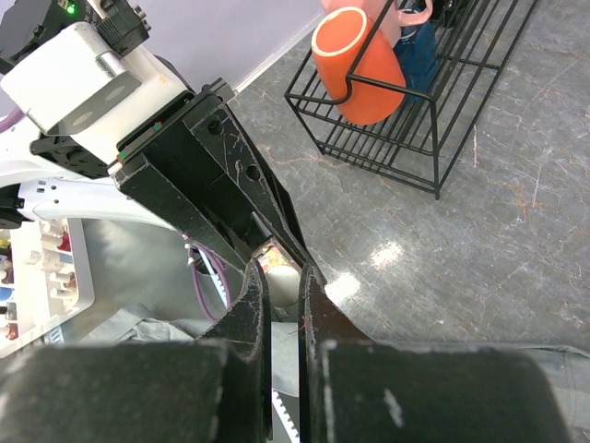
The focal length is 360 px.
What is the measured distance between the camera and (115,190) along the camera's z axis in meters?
0.458

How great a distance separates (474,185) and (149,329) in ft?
1.745

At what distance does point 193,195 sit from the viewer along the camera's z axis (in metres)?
0.218

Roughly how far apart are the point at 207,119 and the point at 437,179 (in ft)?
1.121

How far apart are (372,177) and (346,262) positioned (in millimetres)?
137

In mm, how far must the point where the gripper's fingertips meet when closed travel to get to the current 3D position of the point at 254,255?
68

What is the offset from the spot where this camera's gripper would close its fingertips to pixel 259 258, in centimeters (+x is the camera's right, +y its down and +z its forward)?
(-1.7, 0.0, 5.7)

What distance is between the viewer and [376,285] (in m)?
0.508

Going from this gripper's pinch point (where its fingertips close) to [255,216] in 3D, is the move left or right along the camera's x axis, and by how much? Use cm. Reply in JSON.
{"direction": "left", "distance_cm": 2.2}

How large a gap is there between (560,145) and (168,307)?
640mm

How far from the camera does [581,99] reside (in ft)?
1.552

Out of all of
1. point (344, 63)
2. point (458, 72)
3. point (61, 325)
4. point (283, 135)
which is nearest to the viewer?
point (344, 63)

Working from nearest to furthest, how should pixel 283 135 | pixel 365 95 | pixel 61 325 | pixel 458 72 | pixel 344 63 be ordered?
pixel 344 63, pixel 365 95, pixel 458 72, pixel 283 135, pixel 61 325

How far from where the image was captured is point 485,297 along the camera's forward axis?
452mm

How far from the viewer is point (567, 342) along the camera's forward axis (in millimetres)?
409

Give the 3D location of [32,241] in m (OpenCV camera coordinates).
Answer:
(-0.547, 0.040, 0.748)

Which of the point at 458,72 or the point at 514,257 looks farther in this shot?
the point at 458,72

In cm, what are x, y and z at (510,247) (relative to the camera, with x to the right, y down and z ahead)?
(27.8, 3.2, 45.7)

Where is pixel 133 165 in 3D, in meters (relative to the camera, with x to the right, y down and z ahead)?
(-0.080, -0.029, 0.180)

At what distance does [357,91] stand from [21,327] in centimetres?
76.2

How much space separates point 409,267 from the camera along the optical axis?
497 millimetres

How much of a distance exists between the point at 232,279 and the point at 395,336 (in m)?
0.274

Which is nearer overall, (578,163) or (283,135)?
(578,163)

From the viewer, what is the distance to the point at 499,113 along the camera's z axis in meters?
0.508

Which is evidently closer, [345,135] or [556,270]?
[556,270]

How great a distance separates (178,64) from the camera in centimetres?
67.6

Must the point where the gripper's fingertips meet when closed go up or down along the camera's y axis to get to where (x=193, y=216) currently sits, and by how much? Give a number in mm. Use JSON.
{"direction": "up", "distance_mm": 24}
